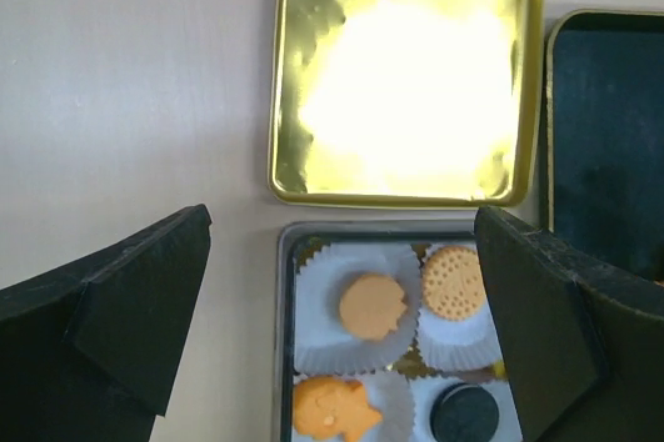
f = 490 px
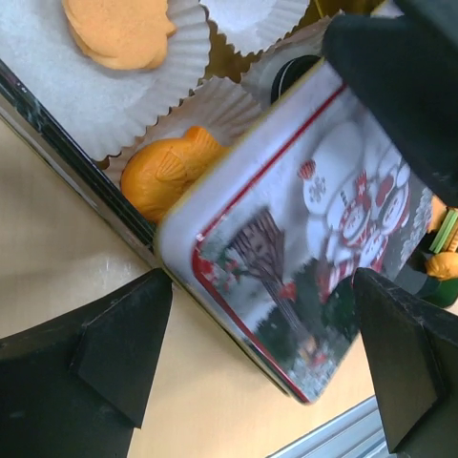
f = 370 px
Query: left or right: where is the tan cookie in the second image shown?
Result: left
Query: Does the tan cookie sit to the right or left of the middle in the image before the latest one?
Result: right
